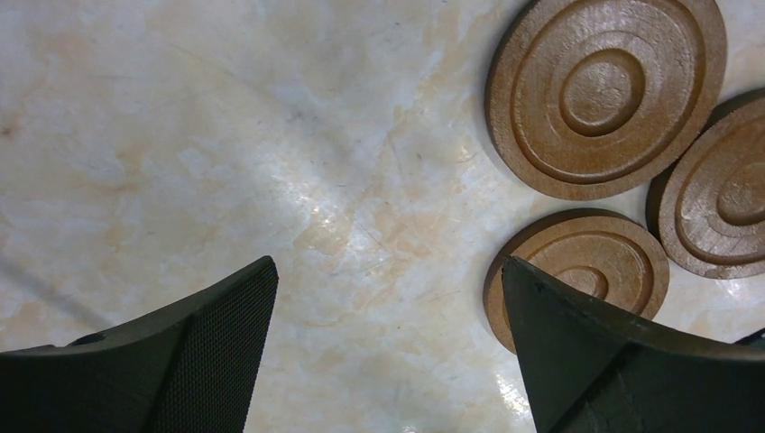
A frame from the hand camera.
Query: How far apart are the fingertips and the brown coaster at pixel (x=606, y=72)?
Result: About 5.6 inches.
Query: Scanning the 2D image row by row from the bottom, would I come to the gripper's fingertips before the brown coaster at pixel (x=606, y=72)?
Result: Yes.
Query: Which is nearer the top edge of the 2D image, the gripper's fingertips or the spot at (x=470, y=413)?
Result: The gripper's fingertips.
